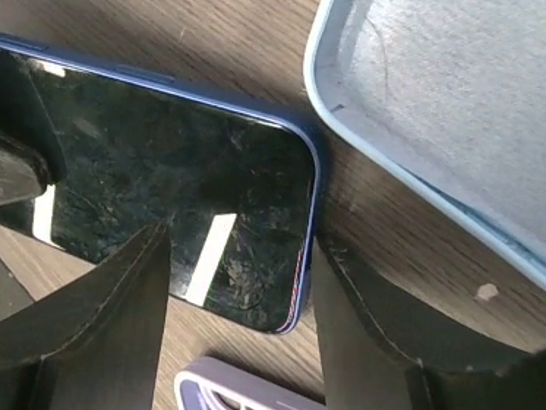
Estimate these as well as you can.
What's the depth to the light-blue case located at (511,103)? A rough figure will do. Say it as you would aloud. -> one hundred eight millimetres
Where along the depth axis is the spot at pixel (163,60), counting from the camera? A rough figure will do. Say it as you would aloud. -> one hundred sixty-five millimetres
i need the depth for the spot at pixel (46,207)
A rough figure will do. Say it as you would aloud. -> one hundred eighty-four millimetres
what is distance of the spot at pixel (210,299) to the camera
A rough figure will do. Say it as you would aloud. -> one hundred sixty-nine millimetres
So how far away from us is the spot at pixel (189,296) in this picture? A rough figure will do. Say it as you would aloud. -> one hundred seventy-two millimetres
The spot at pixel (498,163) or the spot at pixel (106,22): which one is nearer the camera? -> the spot at pixel (498,163)
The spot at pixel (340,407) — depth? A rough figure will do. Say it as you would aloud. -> one hundred six millimetres
